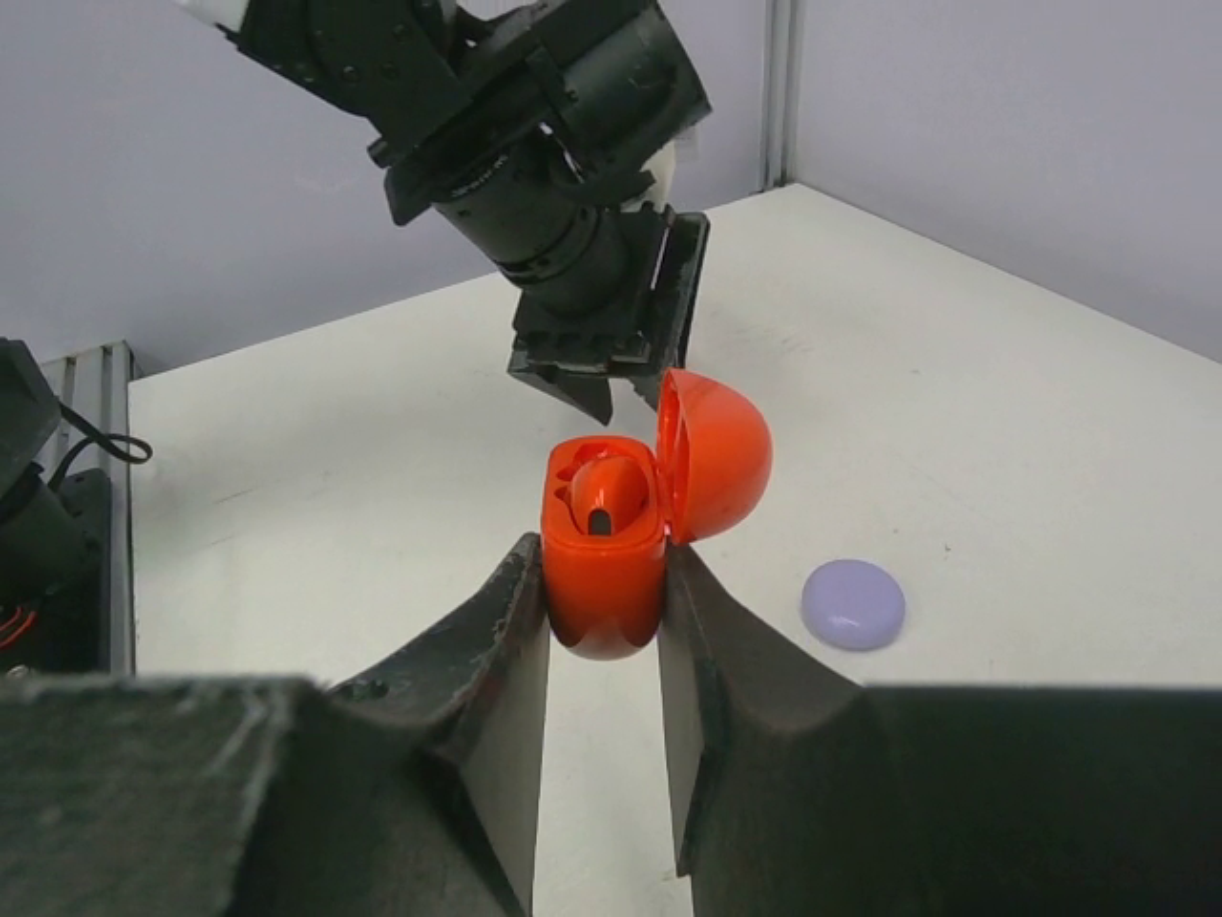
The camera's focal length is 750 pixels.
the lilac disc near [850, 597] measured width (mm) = 48
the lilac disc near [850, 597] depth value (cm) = 36.3
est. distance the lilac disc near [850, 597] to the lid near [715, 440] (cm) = 27.7
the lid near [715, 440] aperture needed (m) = 0.019
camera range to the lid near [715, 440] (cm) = 11.4
